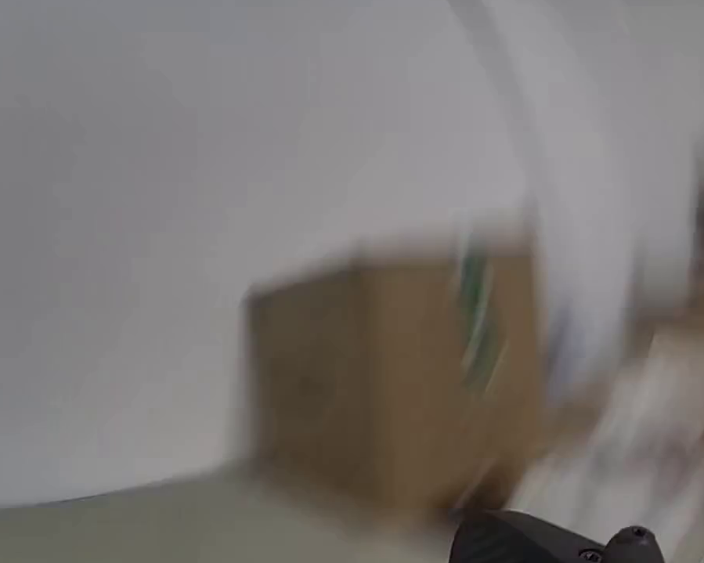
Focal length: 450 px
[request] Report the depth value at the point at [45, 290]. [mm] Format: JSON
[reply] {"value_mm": 969}
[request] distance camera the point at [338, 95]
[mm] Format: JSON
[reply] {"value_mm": 1637}
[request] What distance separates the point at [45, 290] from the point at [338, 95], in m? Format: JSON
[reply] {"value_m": 1.252}
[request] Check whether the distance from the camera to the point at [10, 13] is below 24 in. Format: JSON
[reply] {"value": false}
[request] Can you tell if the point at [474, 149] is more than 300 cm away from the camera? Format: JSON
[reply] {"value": false}
